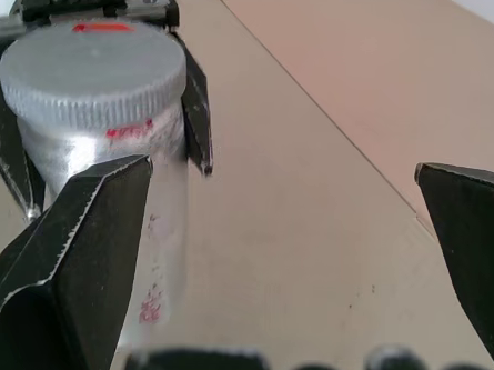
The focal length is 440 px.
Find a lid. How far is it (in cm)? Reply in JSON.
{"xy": [107, 73], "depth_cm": 11.7}
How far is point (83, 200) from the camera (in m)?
0.071
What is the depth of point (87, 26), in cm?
13.8
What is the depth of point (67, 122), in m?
0.110
